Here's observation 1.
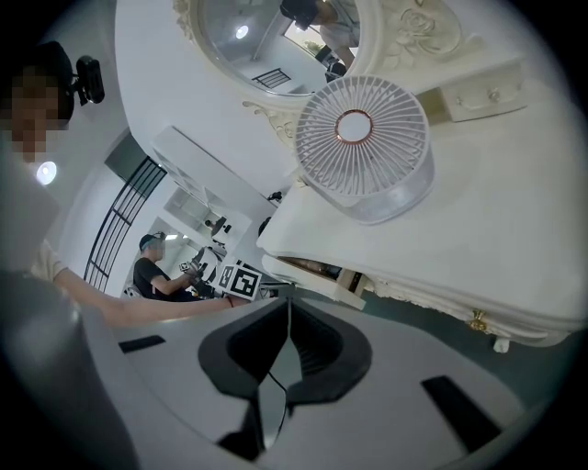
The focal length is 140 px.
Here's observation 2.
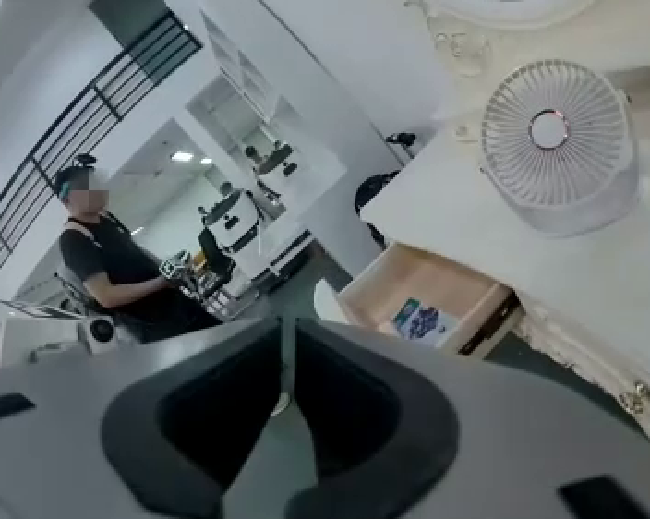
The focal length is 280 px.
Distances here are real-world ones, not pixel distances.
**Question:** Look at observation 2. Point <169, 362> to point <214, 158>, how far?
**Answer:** About 153.5 inches apart.

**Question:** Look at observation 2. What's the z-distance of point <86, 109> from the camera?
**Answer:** Its depth is about 111.5 inches.

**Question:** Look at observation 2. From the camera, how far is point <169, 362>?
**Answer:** 3.0 inches, roughly.

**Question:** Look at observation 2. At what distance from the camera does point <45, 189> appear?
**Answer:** 120.8 inches.

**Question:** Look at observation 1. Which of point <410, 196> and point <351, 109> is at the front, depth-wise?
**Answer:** Should be point <351, 109>.

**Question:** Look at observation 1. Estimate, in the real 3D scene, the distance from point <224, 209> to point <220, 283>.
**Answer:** roughly 61.2 inches

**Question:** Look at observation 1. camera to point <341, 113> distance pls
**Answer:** That's 4.6 inches.

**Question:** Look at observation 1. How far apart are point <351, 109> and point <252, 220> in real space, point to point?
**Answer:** 45.9 inches

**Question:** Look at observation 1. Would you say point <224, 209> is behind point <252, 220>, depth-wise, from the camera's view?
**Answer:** Yes

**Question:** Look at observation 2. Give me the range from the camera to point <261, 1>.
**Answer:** Close to 37.7 inches.

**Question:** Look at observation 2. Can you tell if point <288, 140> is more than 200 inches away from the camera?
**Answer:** No

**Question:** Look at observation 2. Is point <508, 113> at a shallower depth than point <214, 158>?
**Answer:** Yes

